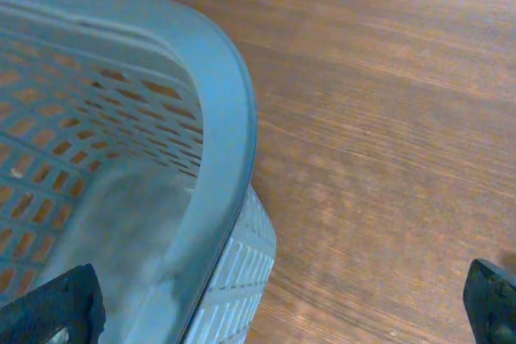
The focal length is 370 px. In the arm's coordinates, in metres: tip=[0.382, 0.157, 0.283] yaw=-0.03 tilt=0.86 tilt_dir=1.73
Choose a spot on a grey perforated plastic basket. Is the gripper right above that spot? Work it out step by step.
Grey perforated plastic basket: at (80, 81)
Spot straight below the gripper: (347, 298)
Error right in the picture ≈ -0.156 m
Error up in the picture ≈ 0.129 m
Picture right, in the arm's axes = (cos(yaw), sin(yaw)) = (cos(-0.03), sin(-0.03)) = (1.000, -0.030)
Picture up, in the arm's axes = (-sin(yaw), cos(yaw)) = (0.030, 1.000)
Move = error right × picture right + error up × picture up = -0.156 × (1.000, -0.030) + 0.129 × (0.030, 1.000) = (-0.152, 0.134) m
Goal = tip + move = (0.382, 0.157) + (-0.152, 0.134) = (0.230, 0.291) m
Distance to move = √((-0.152)² + 0.134²) = 0.203 m
Lined up (within 0.02 m)? 0.203 ≥ 0.02, so no
